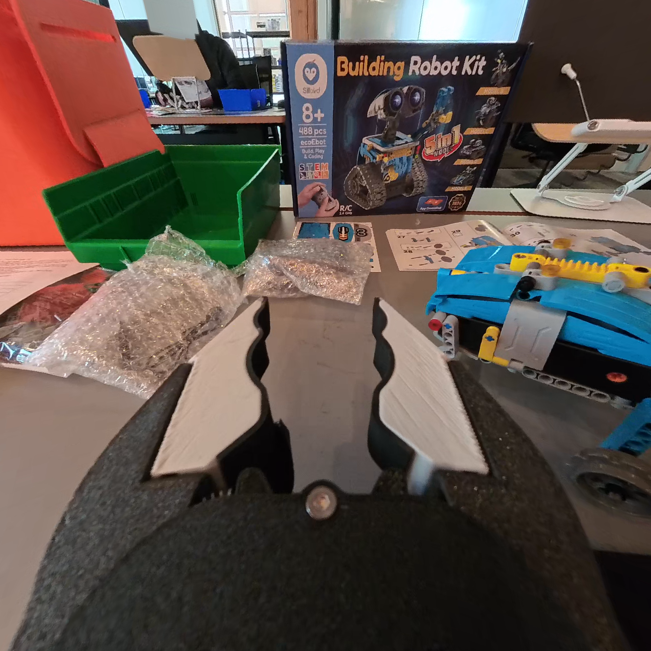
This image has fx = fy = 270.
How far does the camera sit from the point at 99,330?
roughly 222 mm
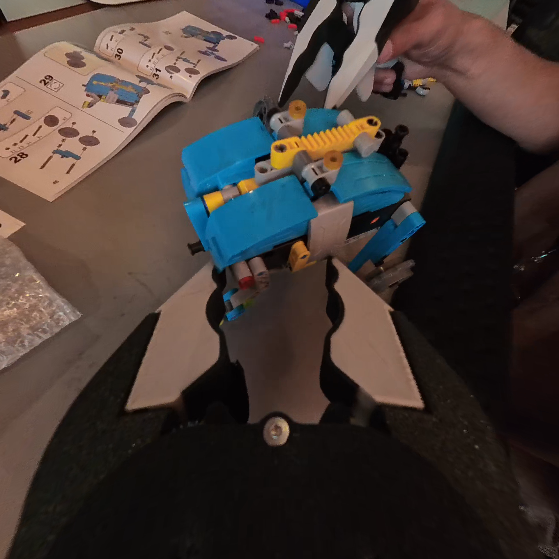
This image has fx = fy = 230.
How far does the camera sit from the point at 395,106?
roughly 364 mm
